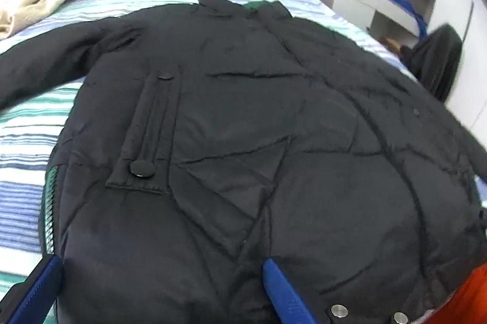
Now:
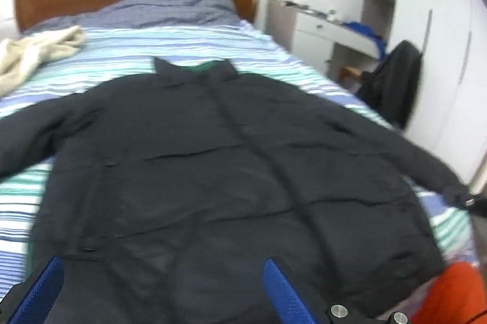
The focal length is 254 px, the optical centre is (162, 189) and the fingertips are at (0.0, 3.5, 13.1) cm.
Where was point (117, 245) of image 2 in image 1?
[184, 172]
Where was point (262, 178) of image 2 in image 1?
[347, 112]
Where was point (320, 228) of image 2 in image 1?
[410, 180]
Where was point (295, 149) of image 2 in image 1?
[368, 92]
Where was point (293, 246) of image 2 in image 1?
[391, 195]
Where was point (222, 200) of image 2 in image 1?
[311, 128]
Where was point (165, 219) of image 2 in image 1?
[244, 143]
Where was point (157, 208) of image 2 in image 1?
[231, 130]
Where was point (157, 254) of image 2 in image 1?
[241, 187]
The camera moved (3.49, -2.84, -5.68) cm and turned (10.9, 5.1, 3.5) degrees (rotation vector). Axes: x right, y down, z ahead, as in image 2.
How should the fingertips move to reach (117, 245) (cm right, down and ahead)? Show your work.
In image 1: (184, 172)
Lens distortion: small
With the camera's turn undone = (184, 172) rotated by (-10.9, -5.1, -3.5) degrees = (162, 220)
Parallax in x = 162 − 117 = 45 px
Pixels from centre = 162 − 162 = 0 px
Depth = (focal length × move right − pixels from centre × move ahead) / parallax = (254 × 3.49 − 0 × (-5.68)) / 45 = (886.46 − 0) / 45 = 886.46 / 45 = 19.7 cm
Right of the camera ≈ -3.6 cm
Down from the camera ≈ 4.5 cm
From the fingertips = (right, down, depth) − fingertips = (-3.6, 4.5, 19.7) − (0.0, 3.5, 13.1) = (-3.6, 1.0, 6.6) cm
Between the fingers? no
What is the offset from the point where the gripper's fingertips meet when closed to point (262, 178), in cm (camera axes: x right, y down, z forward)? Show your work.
In image 1: (347, 112)
Lens distortion: too large to triangulate
Depth ≈ 24.3 cm
Right of the camera ≈ 10.1 cm
Down from the camera ≈ -1.0 cm
From the fingertips = (right, down, depth) − fingertips = (10.1, -1.0, 24.3) − (0.0, 3.5, 13.1) = (10.1, -4.5, 11.2) cm
Between the fingers? no
